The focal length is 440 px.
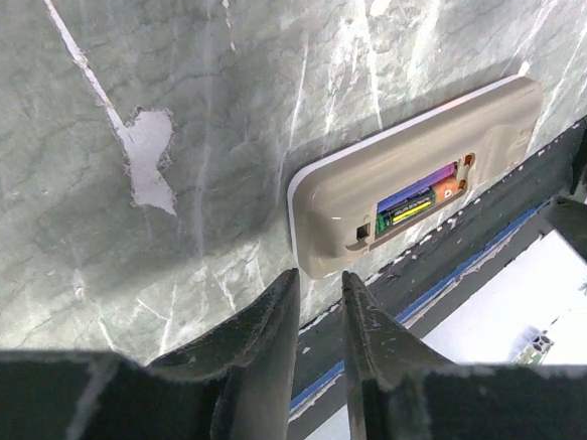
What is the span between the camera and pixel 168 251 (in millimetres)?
141

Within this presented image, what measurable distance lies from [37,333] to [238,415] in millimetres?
92

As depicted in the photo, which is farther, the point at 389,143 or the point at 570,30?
the point at 570,30

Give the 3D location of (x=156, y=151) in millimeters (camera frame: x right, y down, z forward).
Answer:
(-36, -18, 120)

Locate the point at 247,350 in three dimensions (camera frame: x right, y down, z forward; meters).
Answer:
(-0.008, 0.024, 0.082)

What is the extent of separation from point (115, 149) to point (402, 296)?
197 millimetres

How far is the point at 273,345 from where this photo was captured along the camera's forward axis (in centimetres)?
9.9

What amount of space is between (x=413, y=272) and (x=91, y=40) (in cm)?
20.5

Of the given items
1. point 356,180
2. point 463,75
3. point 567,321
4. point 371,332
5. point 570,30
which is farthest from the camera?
point 567,321

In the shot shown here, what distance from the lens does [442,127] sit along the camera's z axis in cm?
16.1

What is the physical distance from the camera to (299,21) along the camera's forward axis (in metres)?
0.121

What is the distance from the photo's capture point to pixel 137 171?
0.120 meters

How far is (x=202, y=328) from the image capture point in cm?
17.2

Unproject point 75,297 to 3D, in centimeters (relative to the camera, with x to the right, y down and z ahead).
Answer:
(-6.3, 2.2, 13.1)

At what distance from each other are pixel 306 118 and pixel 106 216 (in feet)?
0.217

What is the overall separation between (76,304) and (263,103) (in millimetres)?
80

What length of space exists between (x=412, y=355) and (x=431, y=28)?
12.1 cm

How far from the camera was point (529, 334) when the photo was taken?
62.3cm

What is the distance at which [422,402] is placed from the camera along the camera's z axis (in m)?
0.034

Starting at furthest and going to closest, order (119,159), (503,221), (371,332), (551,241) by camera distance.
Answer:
(551,241) > (503,221) > (119,159) > (371,332)

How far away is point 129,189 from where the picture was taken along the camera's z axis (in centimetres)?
12.2

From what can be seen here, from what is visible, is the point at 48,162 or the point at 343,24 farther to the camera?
the point at 343,24

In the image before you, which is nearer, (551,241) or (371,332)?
(371,332)
